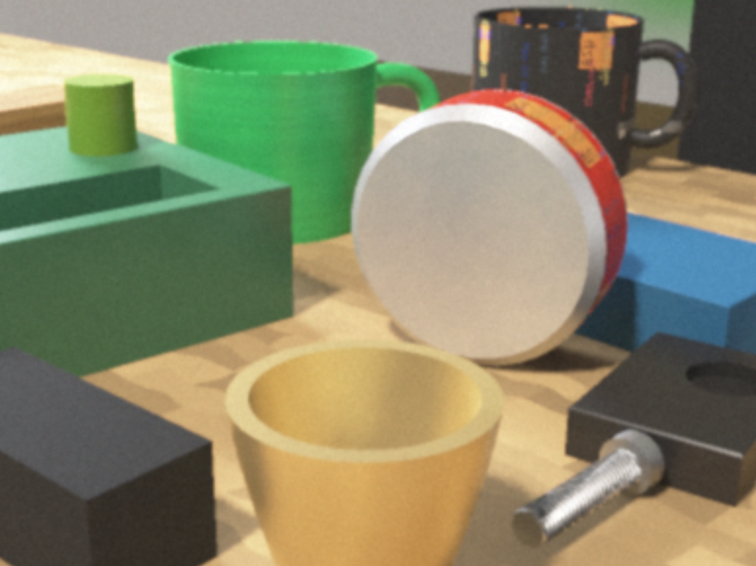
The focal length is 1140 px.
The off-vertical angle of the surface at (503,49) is 0°.
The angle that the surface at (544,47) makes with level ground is 90°.
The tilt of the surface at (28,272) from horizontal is 90°.
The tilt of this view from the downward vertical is 70°.
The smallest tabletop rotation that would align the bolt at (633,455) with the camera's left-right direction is 46°.
